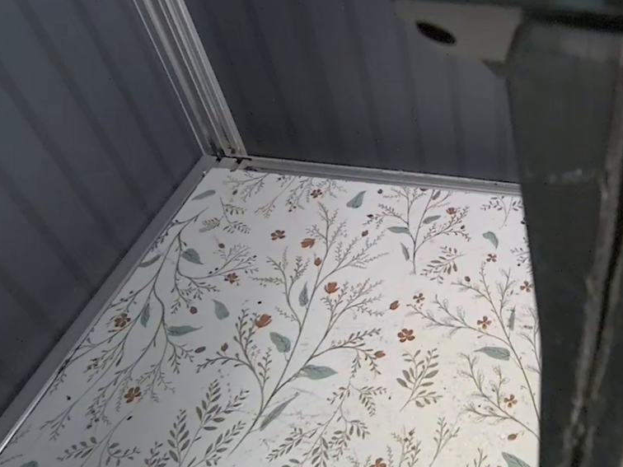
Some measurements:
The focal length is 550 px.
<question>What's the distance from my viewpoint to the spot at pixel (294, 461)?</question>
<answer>0.497 m</answer>
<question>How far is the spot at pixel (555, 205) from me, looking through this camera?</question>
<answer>0.076 m</answer>
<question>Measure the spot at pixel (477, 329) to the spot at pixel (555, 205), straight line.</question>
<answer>0.483 m</answer>
